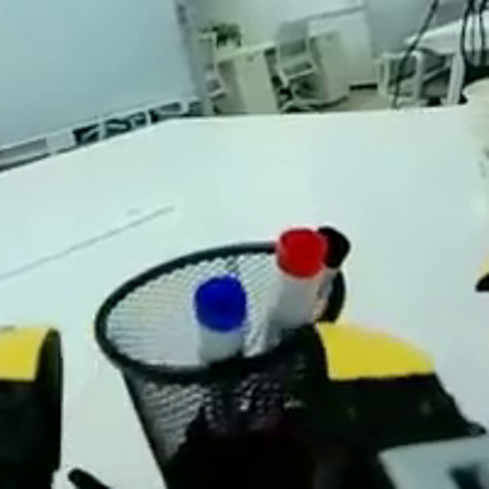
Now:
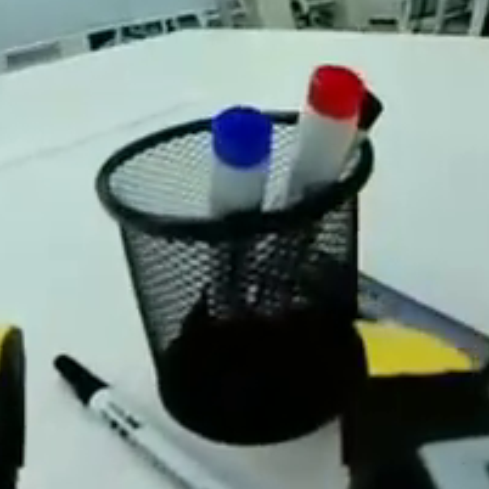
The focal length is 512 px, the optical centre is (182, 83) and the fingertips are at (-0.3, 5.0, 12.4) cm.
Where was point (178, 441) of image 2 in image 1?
out of view
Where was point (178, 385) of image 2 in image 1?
out of view
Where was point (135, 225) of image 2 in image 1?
[132, 370]
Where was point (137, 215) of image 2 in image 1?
[133, 363]
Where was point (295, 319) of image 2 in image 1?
[285, 423]
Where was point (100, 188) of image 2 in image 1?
[98, 332]
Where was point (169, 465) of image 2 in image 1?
out of view
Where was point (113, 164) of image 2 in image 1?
[108, 306]
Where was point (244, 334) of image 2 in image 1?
[240, 442]
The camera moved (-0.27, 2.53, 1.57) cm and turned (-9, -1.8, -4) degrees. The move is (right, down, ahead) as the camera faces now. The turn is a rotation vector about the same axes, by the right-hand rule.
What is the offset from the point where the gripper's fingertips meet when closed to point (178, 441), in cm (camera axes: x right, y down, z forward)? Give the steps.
Match in image 1: out of view, so can't triangulate
Depth ~ 15.2 cm
Right of the camera ~ -0.1 cm
Down from the camera ~ 13.0 cm
Offset = (right, down, depth) - fingertips = (-0.1, 13.0, 15.2) - (-0.3, 5.0, 12.4) = (0.2, 8.0, 2.8) cm
Between the fingers? no
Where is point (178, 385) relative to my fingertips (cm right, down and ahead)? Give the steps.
Match in image 1: out of view, so can't triangulate
Depth ~ 15.4 cm
Right of the camera ~ -0.1 cm
Down from the camera ~ 10.4 cm
Offset = (right, down, depth) - fingertips = (-0.1, 10.4, 15.4) - (-0.3, 5.0, 12.4) = (0.2, 5.4, 3.0) cm
Between the fingers? no
